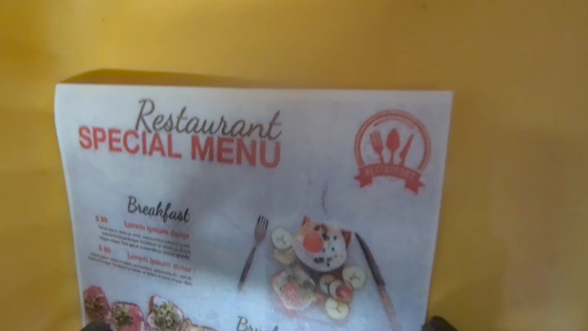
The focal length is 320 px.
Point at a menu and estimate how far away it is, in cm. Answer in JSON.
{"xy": [255, 203], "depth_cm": 10.7}
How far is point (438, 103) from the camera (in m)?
0.09
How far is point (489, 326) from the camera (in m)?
0.10
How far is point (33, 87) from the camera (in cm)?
11.9
